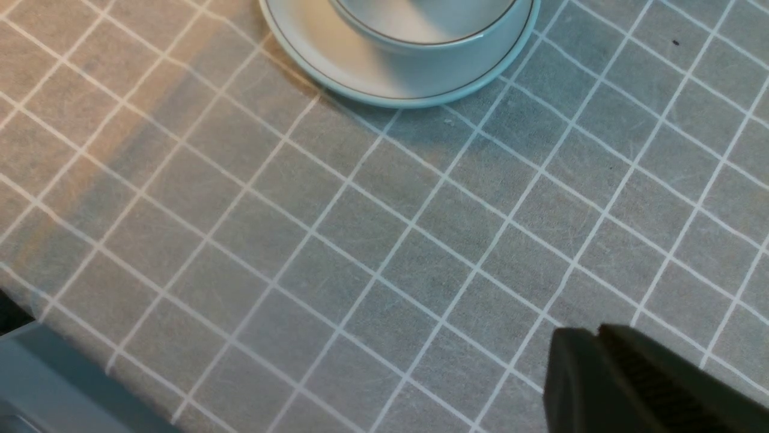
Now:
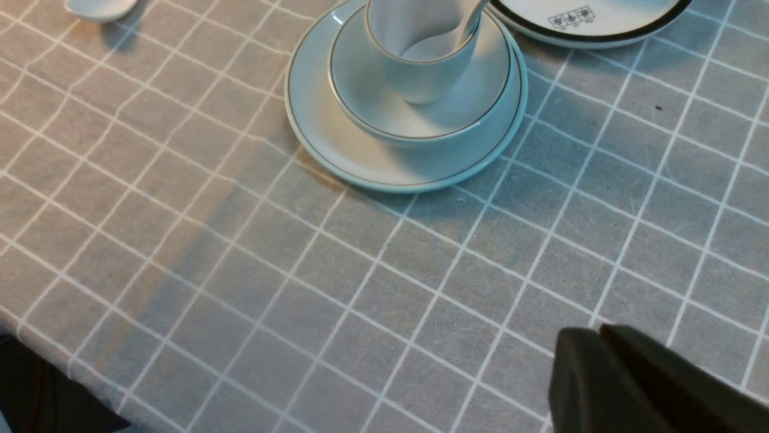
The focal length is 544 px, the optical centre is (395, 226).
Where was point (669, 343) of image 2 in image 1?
[645, 300]
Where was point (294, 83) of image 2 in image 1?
out of view
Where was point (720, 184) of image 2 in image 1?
[725, 137]
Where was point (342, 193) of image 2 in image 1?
[315, 98]
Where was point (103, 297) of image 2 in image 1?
[24, 189]
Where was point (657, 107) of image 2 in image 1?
[674, 41]
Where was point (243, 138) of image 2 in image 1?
[201, 15]
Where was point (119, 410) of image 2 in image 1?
[41, 319]
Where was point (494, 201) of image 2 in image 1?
[485, 127]
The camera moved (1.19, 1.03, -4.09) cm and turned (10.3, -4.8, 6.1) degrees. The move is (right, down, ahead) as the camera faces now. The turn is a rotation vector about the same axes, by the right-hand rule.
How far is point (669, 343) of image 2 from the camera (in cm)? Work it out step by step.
Same point in image 1: (645, 300)
Lens distortion: small
Without the rotation = (645, 300) rotated by (-10.3, 4.8, -6.1) degrees = (726, 376)
Disparity in x = 726 - 669 = 57 px
Pixels from centre = 726 - 395 = 331 px
Depth = (focal length * move right - pixels from centre * move ahead) / disparity = (544 * 1.19 - 331 * (-4.09)) / 57 = (647.36 - (-1353.79)) / 57 = 2001.15 / 57 = 35.1 cm
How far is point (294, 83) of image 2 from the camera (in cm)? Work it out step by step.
Same point in image 1: out of view, so can't triangulate
Estimated depth: about 41.8 cm
